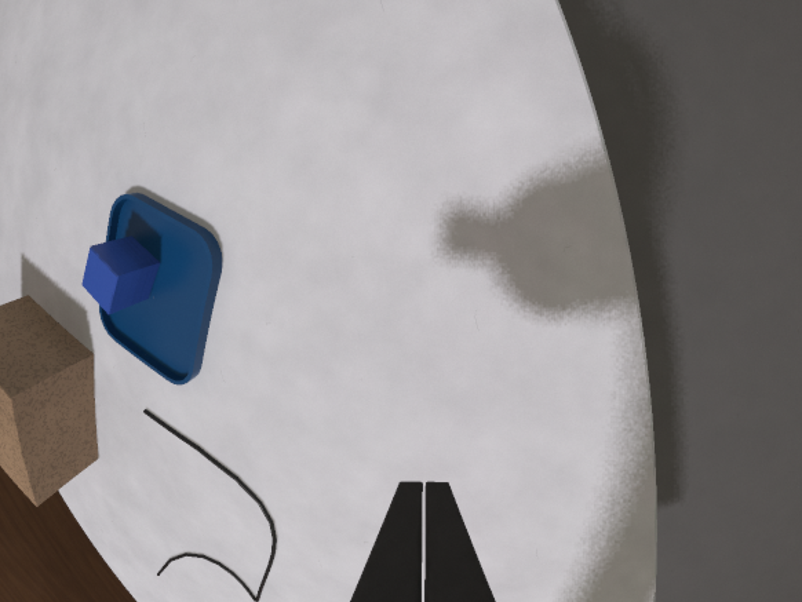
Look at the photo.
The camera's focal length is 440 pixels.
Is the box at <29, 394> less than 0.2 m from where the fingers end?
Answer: no
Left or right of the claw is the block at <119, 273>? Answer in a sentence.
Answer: Relative to the gripper, the block at <119, 273> is on the left.
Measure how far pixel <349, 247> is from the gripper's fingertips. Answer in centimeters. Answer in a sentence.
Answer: Pixel <349, 247> is located 14.0 cm from the end effector's fingertips.
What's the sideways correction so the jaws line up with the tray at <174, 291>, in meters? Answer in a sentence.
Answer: The lateral move that lines the hand up with the tray at <174, 291> is 0.166 m to the left.
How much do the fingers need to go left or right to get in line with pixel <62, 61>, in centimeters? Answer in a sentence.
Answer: To be in line with pixel <62, 61>, the fingertips should slide 29.6 cm to the left.
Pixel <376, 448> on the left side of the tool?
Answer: yes
